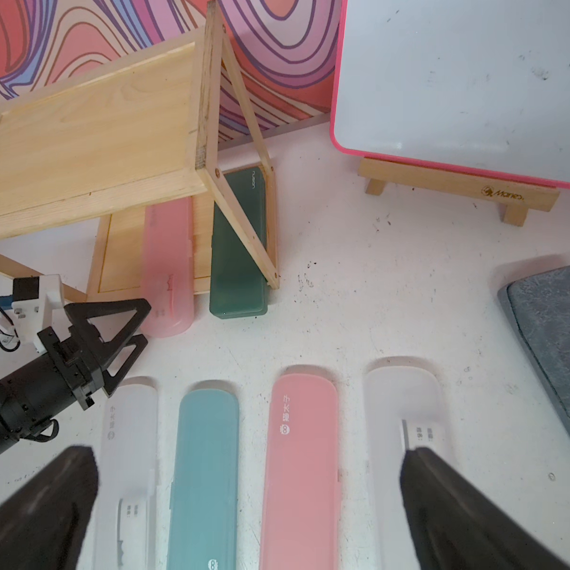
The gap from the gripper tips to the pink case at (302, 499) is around 282 mm.
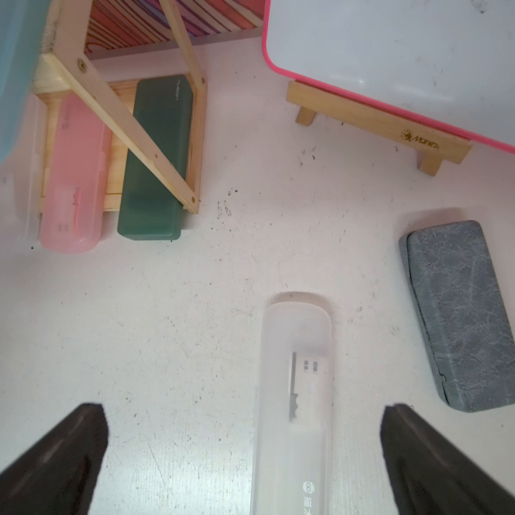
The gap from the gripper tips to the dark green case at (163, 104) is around 363 mm.
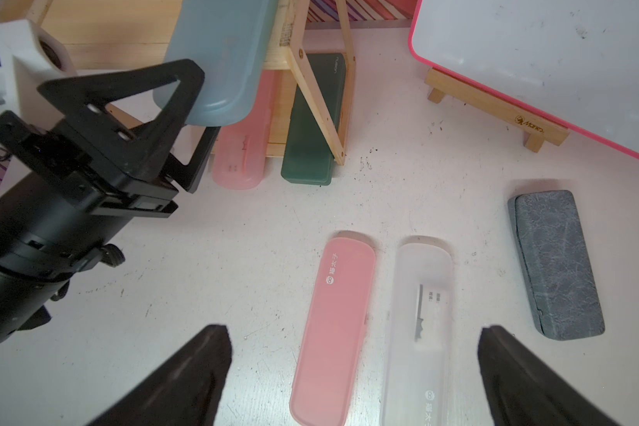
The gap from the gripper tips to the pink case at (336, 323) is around 269 mm.
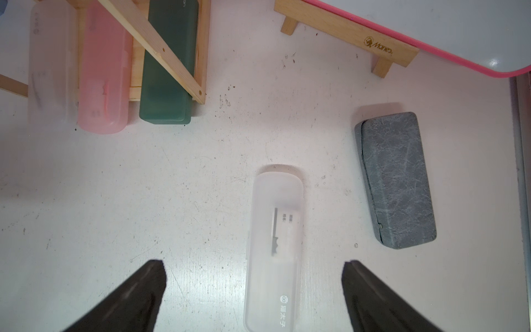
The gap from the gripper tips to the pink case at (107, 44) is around 394 mm.
